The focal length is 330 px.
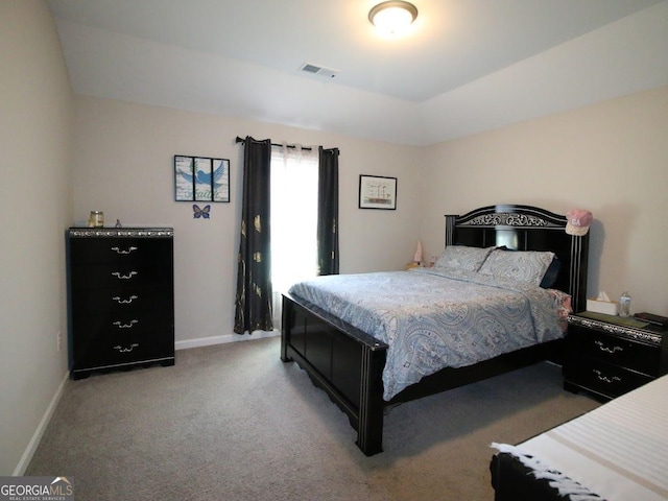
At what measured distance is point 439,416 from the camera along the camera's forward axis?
234 centimetres

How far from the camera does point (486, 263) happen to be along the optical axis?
334 cm

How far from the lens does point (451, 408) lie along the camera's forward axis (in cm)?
245

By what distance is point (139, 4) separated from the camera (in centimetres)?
222

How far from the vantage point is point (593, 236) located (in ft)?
9.70

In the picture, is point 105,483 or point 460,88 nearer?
point 105,483

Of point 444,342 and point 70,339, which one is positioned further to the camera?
point 70,339

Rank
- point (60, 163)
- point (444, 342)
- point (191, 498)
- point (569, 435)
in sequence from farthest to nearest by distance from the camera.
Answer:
point (60, 163) → point (444, 342) → point (191, 498) → point (569, 435)

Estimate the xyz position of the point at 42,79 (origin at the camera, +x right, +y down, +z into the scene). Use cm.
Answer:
(-182, -106, 204)

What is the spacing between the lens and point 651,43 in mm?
2309

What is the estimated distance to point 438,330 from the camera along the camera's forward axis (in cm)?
204

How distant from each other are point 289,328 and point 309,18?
2.52 meters

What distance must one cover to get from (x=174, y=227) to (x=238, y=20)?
78.6 inches

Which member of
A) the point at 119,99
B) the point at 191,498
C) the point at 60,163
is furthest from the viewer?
the point at 119,99

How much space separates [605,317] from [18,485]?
3735 millimetres

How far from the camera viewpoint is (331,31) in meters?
2.48

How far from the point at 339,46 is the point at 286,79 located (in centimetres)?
76

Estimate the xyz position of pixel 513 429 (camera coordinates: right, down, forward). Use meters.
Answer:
(1.19, 1.19, 2.19)

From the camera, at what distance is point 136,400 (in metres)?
2.45

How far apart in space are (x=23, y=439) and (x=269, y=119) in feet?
10.8

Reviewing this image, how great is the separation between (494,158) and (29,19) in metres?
4.07

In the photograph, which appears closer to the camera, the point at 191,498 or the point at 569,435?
the point at 569,435

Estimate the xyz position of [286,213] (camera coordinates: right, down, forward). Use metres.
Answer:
(-0.57, -0.44, 3.91)
